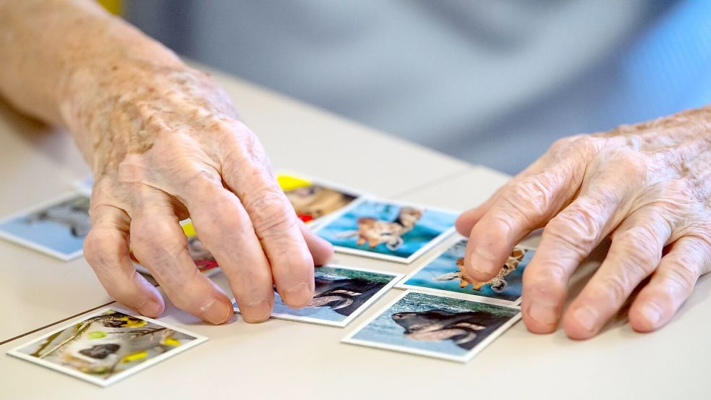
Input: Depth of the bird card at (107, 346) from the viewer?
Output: about 0.439 metres
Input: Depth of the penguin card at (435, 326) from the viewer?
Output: about 0.437 metres
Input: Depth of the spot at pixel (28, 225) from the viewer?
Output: about 0.572 metres
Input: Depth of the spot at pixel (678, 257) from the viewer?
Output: about 0.441 metres
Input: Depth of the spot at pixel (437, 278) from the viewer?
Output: about 0.479 metres
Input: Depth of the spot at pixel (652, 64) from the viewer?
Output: about 0.619 metres
